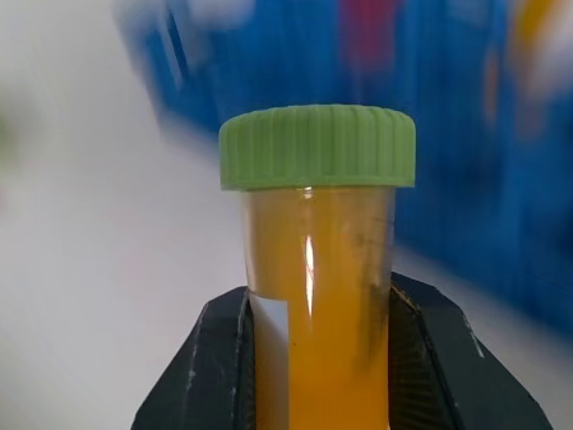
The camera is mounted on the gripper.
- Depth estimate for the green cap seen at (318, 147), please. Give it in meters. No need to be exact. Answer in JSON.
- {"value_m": 0.07}
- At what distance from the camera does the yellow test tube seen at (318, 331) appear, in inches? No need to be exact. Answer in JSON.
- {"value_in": 3}
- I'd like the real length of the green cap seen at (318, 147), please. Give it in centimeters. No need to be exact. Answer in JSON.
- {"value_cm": 3}
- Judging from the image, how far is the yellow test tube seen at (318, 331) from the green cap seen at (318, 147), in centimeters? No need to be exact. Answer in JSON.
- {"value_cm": 3}
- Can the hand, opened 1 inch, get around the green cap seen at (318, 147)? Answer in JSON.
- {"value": true}
